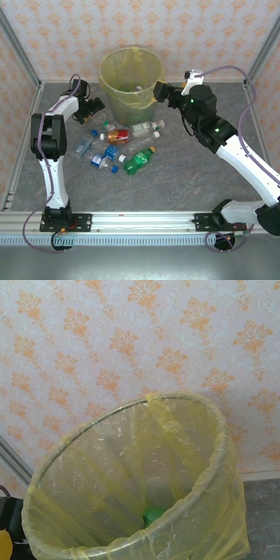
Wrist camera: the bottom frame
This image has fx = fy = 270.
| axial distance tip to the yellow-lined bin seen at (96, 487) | 298 mm |
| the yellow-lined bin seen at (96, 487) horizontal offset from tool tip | 84 mm left |
